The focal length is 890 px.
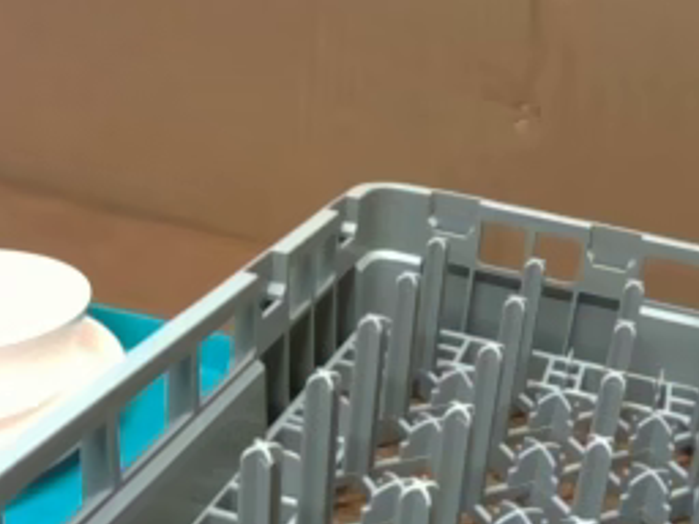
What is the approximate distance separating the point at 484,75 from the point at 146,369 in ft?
1.140

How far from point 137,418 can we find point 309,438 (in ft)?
0.248

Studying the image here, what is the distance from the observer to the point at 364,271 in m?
0.513

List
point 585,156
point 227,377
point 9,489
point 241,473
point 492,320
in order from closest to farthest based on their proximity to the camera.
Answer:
point 9,489 < point 241,473 < point 227,377 < point 492,320 < point 585,156

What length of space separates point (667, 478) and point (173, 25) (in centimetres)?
46.8

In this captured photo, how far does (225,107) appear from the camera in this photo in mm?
672

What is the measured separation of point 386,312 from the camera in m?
0.514

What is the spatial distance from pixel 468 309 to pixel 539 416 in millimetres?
95

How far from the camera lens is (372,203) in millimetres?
510

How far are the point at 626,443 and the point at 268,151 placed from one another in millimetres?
343

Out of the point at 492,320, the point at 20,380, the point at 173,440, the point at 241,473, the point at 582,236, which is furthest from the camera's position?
the point at 492,320

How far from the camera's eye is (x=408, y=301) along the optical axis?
46.8 cm

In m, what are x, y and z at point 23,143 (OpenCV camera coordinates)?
(-0.245, -0.090, 0.757)

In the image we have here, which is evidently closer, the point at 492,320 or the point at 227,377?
the point at 227,377

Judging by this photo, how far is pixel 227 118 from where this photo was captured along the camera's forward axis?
0.674 m

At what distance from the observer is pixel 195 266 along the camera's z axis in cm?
65.5

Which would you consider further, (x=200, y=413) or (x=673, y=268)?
(x=673, y=268)

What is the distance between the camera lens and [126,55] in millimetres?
694

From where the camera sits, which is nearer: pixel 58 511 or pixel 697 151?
pixel 58 511

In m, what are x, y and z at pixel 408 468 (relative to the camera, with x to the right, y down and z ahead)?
(0.028, 0.097, 0.413)

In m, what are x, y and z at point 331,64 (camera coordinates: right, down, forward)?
(-0.009, -0.133, 0.627)

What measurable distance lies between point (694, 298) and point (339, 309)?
207mm

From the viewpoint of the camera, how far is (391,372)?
1.505ft
